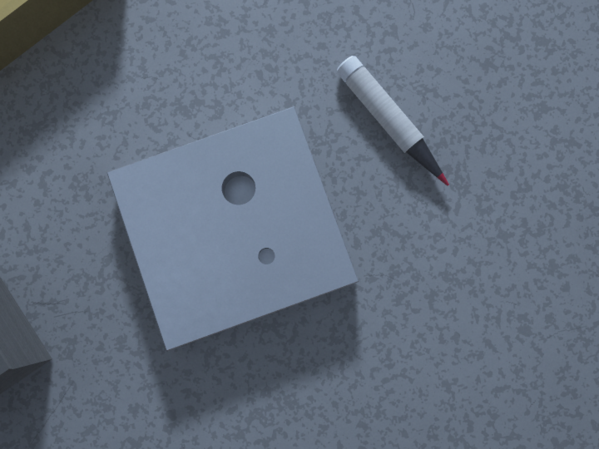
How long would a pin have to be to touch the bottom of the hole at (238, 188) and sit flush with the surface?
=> 1.4 cm.
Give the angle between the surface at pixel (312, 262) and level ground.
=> 0 degrees.
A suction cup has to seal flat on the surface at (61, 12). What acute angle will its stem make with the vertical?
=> 90 degrees.
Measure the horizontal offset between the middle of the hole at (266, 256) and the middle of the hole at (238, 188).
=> 3.9 cm.
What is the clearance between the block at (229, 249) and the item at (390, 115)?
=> 3.3 cm.
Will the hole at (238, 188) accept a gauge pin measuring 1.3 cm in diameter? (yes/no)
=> Yes.
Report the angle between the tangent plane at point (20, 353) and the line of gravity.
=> 0 degrees.
